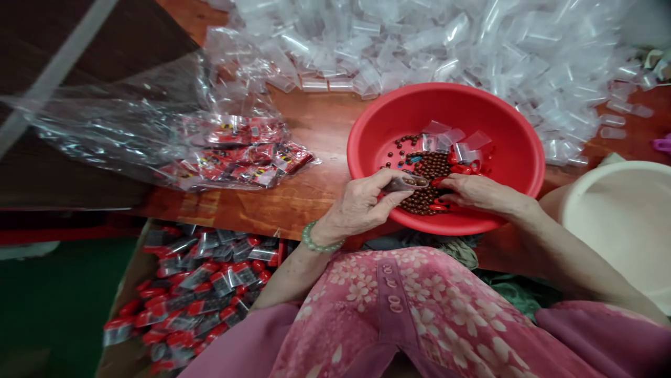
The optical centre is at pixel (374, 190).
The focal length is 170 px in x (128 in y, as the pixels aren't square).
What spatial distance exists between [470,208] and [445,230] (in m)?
0.065

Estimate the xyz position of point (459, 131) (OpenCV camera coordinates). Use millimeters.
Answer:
(184, -169, 364)

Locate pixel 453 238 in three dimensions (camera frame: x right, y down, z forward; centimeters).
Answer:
(15.3, 12.2, 32.7)

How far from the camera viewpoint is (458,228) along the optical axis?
24.3 centimetres

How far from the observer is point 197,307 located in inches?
14.90

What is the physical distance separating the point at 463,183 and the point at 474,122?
0.189 metres

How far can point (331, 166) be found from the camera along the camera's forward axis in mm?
360

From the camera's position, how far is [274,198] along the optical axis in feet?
1.119

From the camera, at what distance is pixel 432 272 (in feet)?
0.718

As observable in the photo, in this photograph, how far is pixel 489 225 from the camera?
0.842 feet

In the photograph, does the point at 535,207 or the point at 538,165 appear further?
the point at 538,165

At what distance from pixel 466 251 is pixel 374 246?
0.597 feet

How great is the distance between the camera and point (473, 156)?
370 millimetres

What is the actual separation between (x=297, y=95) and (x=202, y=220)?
392 mm

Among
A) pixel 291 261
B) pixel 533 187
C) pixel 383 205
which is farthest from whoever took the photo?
pixel 533 187

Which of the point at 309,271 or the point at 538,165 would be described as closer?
the point at 309,271

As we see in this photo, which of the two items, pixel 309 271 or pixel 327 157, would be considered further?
pixel 327 157

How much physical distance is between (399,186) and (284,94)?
0.394 metres

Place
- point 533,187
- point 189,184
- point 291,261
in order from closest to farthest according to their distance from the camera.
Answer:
point 291,261
point 533,187
point 189,184

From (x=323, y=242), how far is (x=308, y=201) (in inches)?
7.15

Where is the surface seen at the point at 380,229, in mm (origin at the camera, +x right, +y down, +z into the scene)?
(13, 108, 352)

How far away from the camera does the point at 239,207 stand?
1.100ft

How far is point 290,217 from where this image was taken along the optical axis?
1.115 ft
